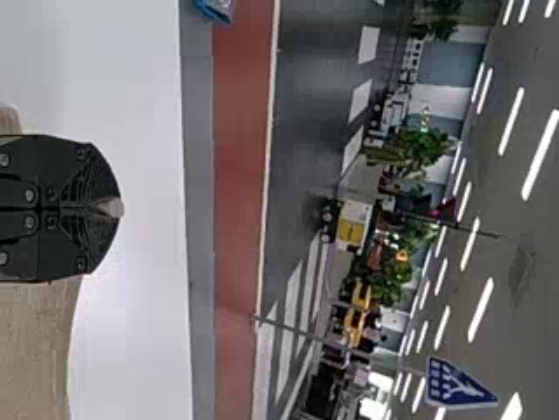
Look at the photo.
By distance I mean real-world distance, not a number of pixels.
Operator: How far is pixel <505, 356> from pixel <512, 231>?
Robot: 1.89m
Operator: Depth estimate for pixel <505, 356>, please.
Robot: Approximately 5.08m.
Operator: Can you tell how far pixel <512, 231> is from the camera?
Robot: Looks like 5.98m.
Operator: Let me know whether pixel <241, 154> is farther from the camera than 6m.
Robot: no
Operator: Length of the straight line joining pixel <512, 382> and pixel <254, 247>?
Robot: They're about 3.65m apart.
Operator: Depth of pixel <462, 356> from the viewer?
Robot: Roughly 7.31m from the viewpoint.
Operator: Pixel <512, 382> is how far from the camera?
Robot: Depth: 4.67m.
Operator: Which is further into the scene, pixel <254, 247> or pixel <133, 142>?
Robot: Pixel <254, 247> lies farther out.
